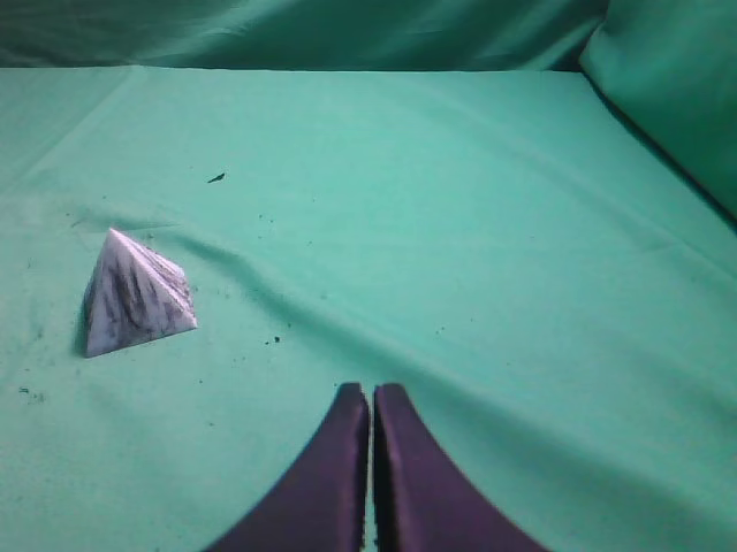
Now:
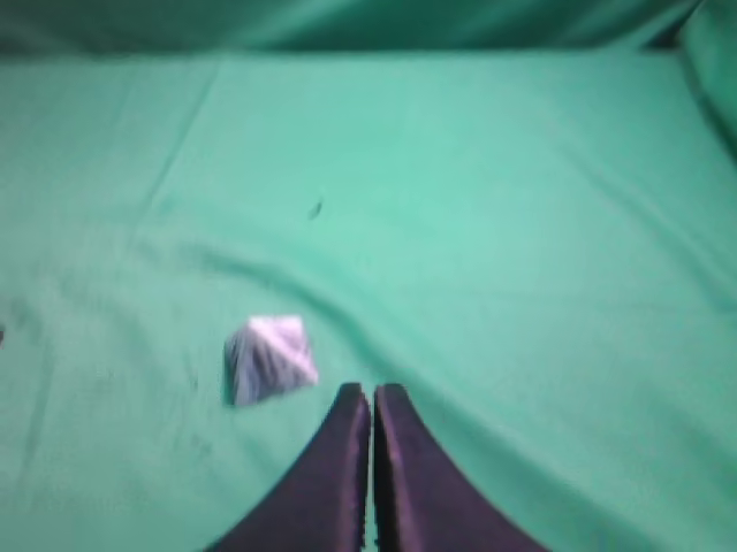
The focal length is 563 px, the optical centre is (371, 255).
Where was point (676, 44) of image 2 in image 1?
[579, 66]
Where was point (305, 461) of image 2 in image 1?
on the gripper
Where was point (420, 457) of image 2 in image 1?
on the gripper
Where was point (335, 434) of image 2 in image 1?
on the gripper
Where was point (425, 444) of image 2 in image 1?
on the gripper
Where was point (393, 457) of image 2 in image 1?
on the gripper
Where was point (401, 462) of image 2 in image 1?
on the gripper
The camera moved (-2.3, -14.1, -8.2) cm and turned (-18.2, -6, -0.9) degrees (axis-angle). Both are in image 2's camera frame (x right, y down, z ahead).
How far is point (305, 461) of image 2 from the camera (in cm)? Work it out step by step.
In image 1: it moves with the camera, so can't triangulate
Depth by eye: about 8.4 cm
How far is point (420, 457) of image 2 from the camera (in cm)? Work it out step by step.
In image 1: it moves with the camera, so can't triangulate
Depth by eye: about 8.6 cm
